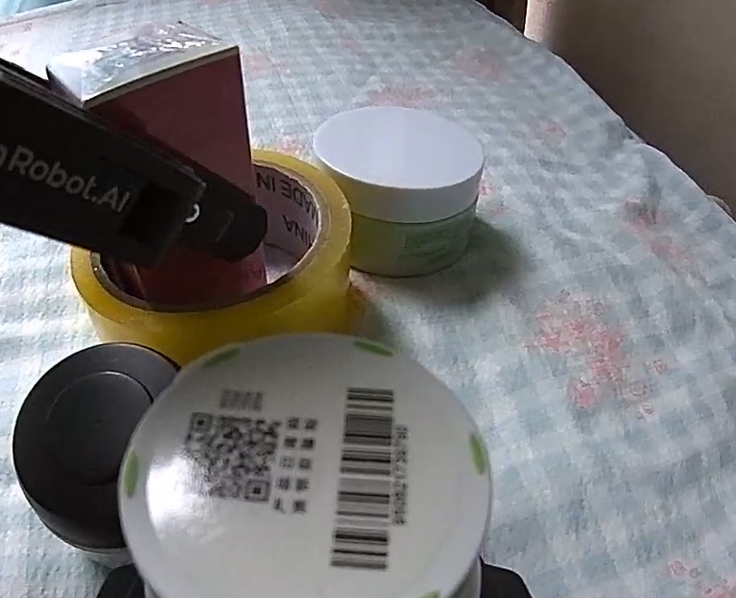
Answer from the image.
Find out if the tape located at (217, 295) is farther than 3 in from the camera yes
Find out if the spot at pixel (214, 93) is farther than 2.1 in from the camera yes
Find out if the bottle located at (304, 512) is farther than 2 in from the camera yes
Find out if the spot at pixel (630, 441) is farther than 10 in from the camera no
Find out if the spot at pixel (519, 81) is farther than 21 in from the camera no
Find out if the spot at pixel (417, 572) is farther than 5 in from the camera no
